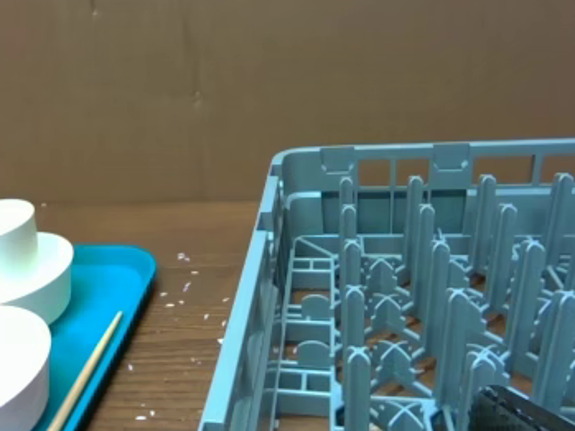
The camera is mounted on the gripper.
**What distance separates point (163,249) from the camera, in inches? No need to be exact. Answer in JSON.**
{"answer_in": 21}

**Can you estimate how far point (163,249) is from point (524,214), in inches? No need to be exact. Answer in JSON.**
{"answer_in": 13}

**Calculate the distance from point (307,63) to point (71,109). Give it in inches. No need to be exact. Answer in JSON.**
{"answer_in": 11}

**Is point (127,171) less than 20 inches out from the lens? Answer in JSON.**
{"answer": false}

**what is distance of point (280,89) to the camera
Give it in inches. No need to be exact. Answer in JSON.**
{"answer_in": 23}

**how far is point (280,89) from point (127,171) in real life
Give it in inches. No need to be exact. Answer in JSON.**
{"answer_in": 8}

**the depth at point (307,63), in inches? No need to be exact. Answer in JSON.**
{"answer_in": 22}

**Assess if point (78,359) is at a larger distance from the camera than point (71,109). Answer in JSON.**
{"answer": false}

